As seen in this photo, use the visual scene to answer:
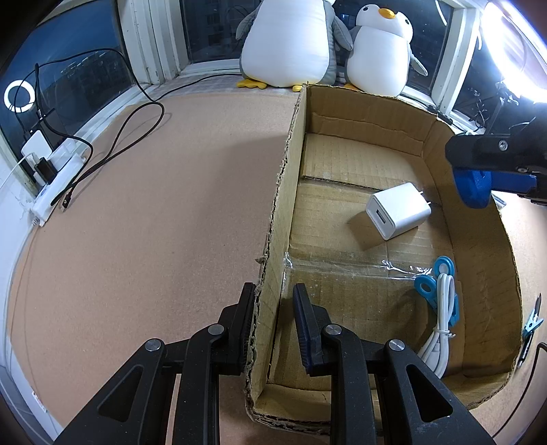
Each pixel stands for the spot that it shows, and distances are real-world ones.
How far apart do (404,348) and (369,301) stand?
67 mm

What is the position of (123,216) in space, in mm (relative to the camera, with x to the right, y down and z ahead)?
(-150, -17, 169)

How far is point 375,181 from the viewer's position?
0.595 ft

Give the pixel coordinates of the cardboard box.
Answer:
(484, 251)

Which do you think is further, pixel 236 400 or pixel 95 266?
pixel 95 266

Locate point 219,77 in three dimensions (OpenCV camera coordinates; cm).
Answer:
(-12.4, -34.9, 36.5)

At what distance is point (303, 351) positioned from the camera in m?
0.078

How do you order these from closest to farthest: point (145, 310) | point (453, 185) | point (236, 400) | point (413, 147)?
point (236, 400) → point (145, 310) → point (453, 185) → point (413, 147)

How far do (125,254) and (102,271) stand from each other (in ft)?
0.101

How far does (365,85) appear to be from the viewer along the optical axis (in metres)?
0.292

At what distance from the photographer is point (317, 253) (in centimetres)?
14.7

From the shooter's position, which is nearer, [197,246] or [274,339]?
[274,339]

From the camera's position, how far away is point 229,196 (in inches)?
7.02

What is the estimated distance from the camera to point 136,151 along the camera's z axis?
22.4 cm

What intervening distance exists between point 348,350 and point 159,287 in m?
0.134

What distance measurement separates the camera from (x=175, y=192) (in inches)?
7.18

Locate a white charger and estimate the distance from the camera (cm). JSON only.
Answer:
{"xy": [398, 214], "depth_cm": 13.7}

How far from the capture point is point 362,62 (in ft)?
0.842

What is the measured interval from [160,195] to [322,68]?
32.9 cm
